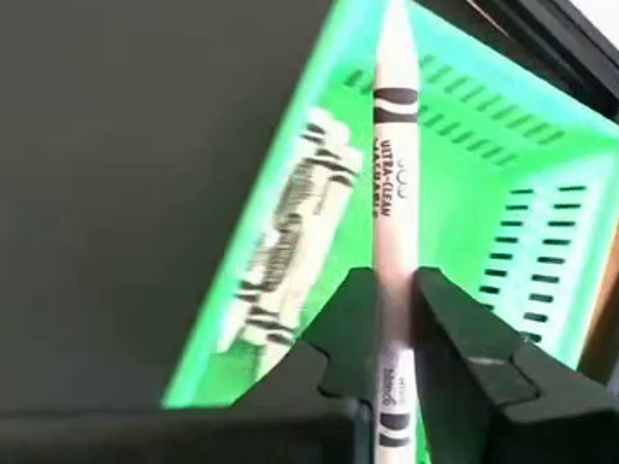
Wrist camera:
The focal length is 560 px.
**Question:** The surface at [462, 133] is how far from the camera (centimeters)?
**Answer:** Around 21.2 centimeters.

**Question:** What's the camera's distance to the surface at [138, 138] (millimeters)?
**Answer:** The camera is 194 millimeters from the surface at [138, 138].

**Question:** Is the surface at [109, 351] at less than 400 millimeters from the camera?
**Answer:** yes

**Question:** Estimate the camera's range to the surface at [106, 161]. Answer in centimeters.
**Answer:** Depth: 19.1 centimeters.

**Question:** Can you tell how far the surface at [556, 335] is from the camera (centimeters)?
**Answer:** Depth: 18.4 centimeters.

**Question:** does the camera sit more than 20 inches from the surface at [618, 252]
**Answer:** no

